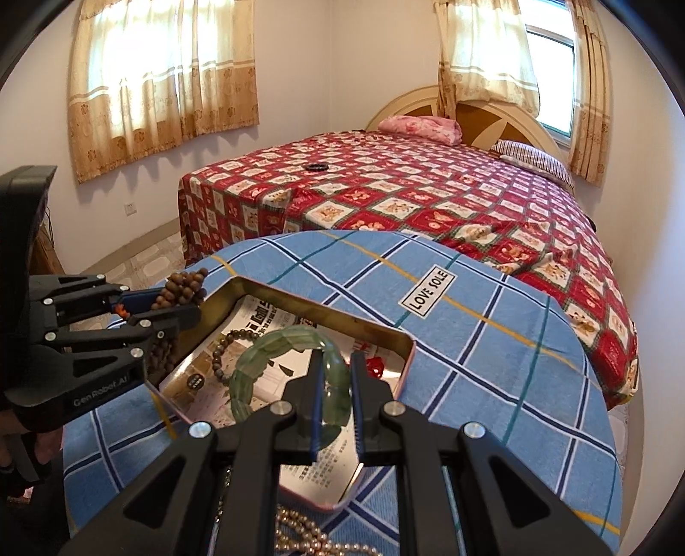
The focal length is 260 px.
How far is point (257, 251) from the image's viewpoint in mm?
365

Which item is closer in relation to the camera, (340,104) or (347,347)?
(347,347)

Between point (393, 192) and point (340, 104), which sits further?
point (340, 104)

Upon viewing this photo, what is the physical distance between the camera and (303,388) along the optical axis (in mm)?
84

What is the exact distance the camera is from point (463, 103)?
151.5cm

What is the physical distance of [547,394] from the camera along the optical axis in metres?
0.18

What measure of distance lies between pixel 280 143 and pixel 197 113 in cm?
93.7

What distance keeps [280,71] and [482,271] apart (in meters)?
2.43

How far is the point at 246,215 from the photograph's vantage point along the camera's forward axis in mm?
686

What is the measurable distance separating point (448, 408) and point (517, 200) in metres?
0.82

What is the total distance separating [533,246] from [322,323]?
17.37 inches

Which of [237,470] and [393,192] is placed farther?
[393,192]

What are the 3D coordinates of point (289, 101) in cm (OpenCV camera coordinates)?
(-41.4, -175.1, 192.1)

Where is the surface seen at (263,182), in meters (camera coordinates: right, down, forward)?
(-0.203, -0.316, 0.693)

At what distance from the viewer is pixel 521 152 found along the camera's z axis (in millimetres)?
1250

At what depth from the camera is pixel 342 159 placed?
0.92 meters

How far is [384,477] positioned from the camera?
156 millimetres

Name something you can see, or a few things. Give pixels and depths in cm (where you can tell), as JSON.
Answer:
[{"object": "green jade bangle", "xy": [283, 342]}, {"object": "small brown bead bracelet", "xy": [223, 355]}, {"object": "tin", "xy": [411, 342], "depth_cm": 20.2}]
